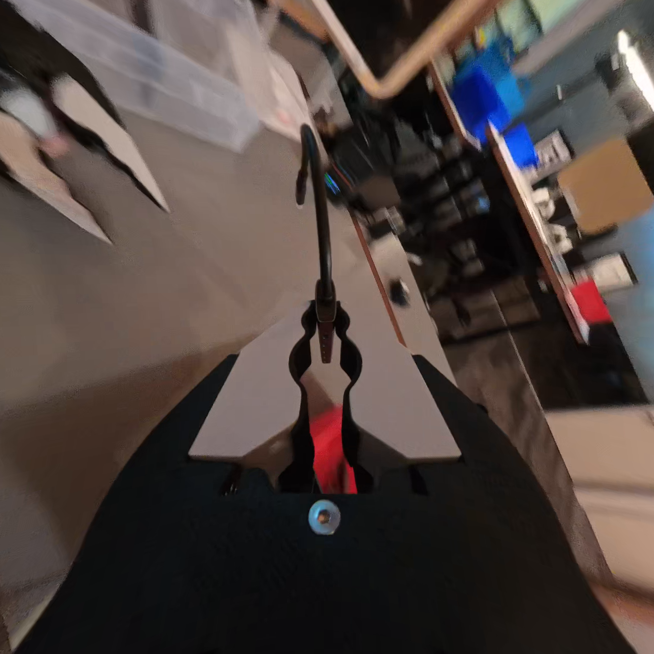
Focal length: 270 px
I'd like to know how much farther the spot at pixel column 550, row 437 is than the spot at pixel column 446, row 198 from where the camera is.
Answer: Approx. 4.7 feet
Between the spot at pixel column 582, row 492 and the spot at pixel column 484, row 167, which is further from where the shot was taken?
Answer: The spot at pixel column 582, row 492
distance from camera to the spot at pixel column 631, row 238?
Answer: Approx. 8.7 feet
